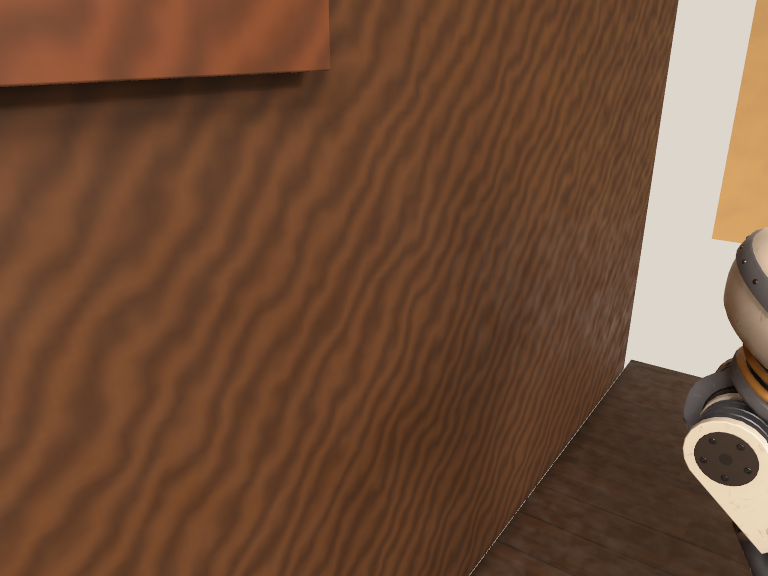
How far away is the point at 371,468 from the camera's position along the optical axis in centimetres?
99.7

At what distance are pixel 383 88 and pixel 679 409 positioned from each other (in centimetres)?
175.6

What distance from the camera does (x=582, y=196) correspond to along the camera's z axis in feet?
5.16

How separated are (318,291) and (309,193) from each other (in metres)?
0.12

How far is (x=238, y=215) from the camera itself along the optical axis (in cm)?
66.3

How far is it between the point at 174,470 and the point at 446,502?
73.0 cm

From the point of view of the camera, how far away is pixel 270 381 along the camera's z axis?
0.76 metres

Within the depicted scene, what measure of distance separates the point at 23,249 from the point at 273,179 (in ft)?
0.89

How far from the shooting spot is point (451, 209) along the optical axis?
1.04 meters

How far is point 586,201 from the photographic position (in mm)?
1608

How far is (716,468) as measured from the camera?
33.48 inches

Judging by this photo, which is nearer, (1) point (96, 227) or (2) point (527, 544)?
(1) point (96, 227)

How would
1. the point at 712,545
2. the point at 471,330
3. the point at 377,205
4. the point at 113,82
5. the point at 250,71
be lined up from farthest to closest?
1. the point at 712,545
2. the point at 471,330
3. the point at 377,205
4. the point at 250,71
5. the point at 113,82

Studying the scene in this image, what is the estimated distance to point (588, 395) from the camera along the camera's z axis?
6.662 feet

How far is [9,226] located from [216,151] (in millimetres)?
204

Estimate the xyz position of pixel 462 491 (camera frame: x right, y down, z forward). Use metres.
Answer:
(0.161, 0.417, 1.325)

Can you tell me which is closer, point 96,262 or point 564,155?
point 96,262

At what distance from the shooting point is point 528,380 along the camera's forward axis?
1.52 metres

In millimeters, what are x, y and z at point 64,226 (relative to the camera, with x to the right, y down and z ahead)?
(-254, -49, 514)

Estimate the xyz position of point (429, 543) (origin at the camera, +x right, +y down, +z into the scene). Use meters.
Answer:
(0.087, 0.490, 1.240)

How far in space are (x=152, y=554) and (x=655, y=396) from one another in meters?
1.94

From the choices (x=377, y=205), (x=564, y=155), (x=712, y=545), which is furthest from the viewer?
(x=712, y=545)

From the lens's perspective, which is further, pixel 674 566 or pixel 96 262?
pixel 674 566
